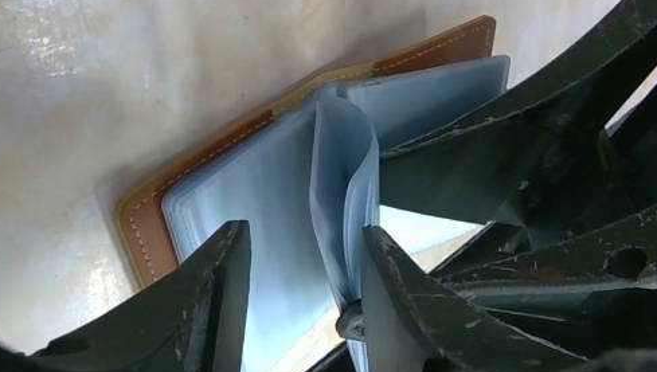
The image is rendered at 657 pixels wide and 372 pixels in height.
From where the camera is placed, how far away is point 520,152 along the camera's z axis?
7.86 inches

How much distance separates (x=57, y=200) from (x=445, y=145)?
0.120 meters

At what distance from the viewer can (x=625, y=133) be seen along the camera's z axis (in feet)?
0.639

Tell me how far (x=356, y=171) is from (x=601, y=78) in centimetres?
8.2

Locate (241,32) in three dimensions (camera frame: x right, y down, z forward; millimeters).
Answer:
(-25, -44, 163)

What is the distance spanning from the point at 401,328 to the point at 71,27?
97 mm

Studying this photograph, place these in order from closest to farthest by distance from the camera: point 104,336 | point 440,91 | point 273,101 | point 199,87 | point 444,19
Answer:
point 104,336, point 199,87, point 273,101, point 440,91, point 444,19

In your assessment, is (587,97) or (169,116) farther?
(587,97)

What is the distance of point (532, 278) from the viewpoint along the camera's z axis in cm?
15.6

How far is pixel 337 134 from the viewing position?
178 millimetres

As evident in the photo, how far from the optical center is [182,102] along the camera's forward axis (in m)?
0.157

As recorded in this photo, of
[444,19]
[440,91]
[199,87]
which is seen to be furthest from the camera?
[444,19]

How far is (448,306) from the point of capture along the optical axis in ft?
0.303

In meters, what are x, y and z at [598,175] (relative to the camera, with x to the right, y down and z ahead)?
(0.090, -0.004, 0.197)

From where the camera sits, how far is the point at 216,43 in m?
0.158

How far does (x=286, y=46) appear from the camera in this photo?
0.180m

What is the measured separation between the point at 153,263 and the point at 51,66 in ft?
0.218

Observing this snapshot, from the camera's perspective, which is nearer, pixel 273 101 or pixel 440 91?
pixel 273 101

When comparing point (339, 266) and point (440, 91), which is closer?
point (339, 266)

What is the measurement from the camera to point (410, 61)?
0.223 m

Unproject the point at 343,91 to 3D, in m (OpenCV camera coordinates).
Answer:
(0.005, -0.031, 0.190)

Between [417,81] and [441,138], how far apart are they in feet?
0.086

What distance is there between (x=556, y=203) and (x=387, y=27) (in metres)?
0.089
